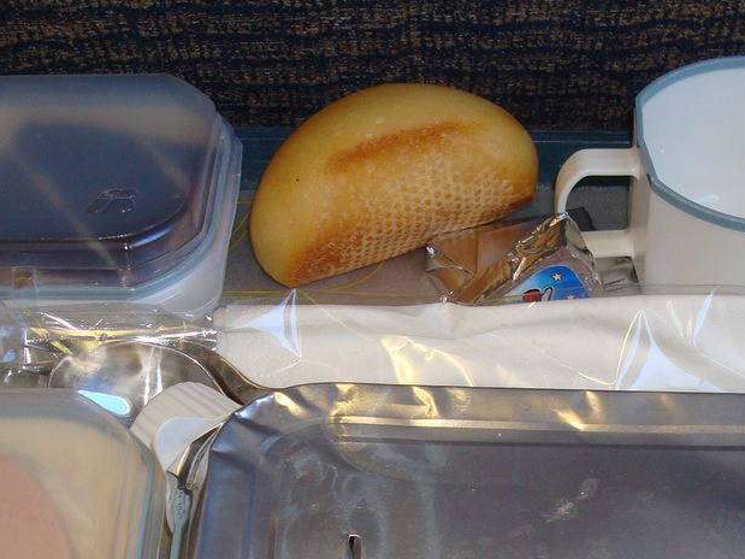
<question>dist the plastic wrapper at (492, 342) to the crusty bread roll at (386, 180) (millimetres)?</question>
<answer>That's roughly 55 millimetres.</answer>
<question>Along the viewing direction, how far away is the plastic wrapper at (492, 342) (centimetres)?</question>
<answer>The depth is 42.2 centimetres.</answer>
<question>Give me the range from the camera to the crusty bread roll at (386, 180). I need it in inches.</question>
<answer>Around 17.2 inches.</answer>
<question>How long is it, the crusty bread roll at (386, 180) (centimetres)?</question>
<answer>Roughly 7.9 centimetres.</answer>
